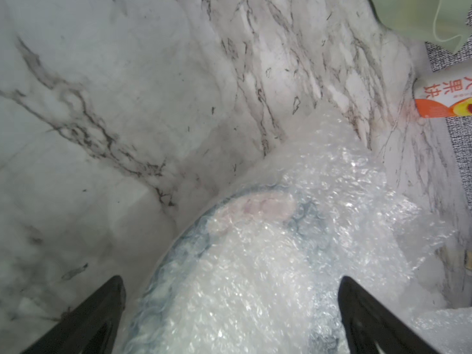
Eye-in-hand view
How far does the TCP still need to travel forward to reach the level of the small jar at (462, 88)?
0.235 metres
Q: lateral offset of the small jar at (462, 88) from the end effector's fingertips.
right 0.316 metres
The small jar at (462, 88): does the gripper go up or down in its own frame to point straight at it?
up
